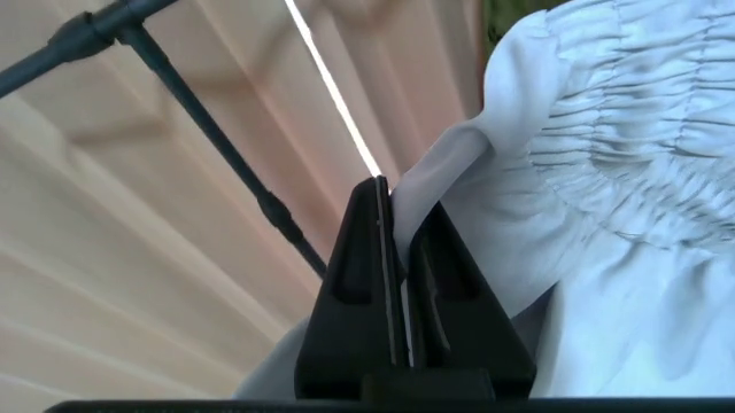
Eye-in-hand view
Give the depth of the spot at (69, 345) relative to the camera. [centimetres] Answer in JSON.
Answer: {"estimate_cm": 88.4}
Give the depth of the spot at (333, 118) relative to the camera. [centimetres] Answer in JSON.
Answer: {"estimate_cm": 64.5}
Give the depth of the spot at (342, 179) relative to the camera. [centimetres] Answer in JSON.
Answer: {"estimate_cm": 76.2}
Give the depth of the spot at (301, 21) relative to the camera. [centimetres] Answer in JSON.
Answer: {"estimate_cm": 52.5}
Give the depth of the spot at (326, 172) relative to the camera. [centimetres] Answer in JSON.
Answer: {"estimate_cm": 76.1}
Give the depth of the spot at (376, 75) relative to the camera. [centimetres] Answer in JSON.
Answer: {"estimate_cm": 64.4}
